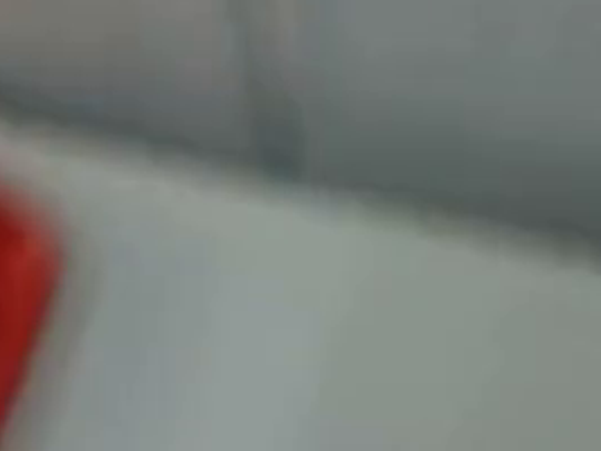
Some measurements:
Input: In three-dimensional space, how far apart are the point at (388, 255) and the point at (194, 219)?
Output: 6.4 centimetres
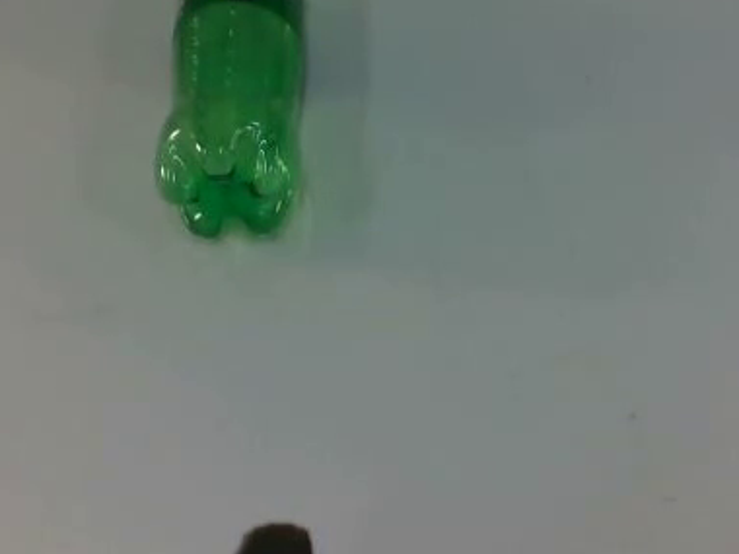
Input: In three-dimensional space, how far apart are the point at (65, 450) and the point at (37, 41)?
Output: 25.4 centimetres
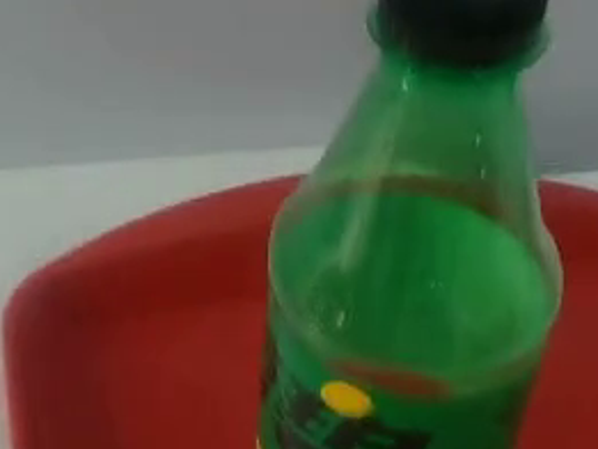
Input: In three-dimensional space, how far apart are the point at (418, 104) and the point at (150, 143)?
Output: 31.6 centimetres
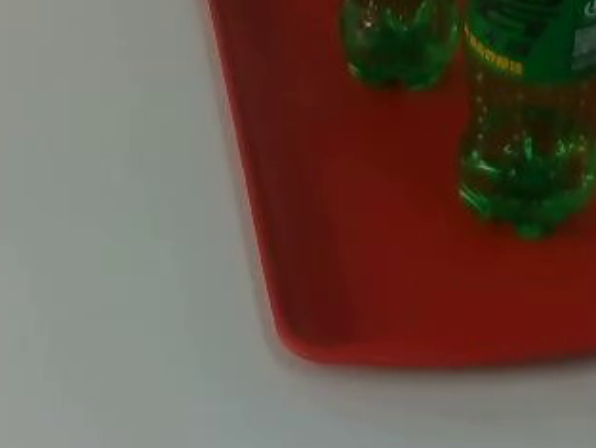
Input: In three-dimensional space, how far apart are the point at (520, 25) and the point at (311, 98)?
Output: 16.9 centimetres
